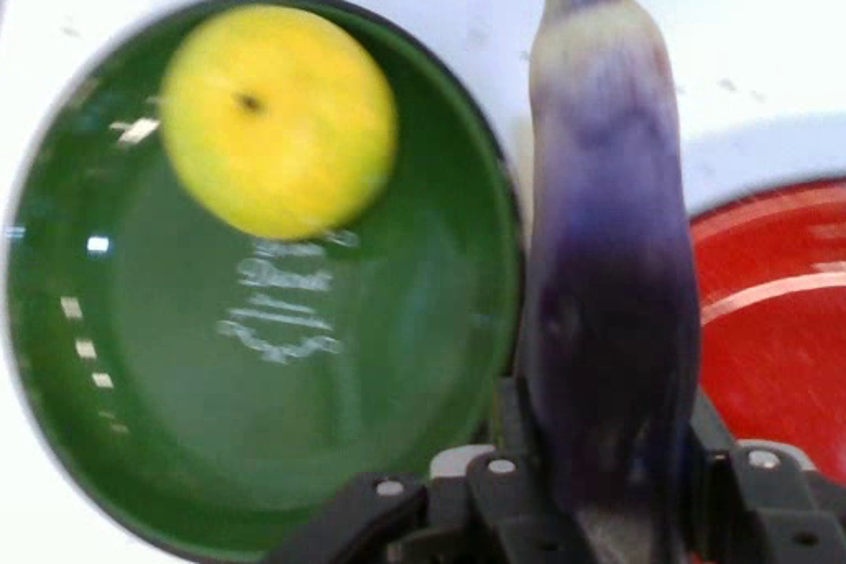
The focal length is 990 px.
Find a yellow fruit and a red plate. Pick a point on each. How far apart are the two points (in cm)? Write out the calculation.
Yellow fruit: pixel (278, 119), depth ≈ 34.0 cm
Red plate: pixel (825, 344), depth ≈ 34.4 cm
Gap across the image ≈ 20.3 cm
Depth gap = 34.4 - 34.0 = 0.4 cm
Total distance = sqrt(gap across the image^2 + depth gap^2) = sqrt(20.3^2 + 0.4^2) = 20.3 cm
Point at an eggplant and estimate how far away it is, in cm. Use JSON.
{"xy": [610, 262], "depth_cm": 14.5}
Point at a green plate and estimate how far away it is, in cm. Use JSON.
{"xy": [137, 410], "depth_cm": 42.2}
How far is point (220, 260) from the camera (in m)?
0.419
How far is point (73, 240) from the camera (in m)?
0.428
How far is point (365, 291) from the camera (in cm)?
39.7
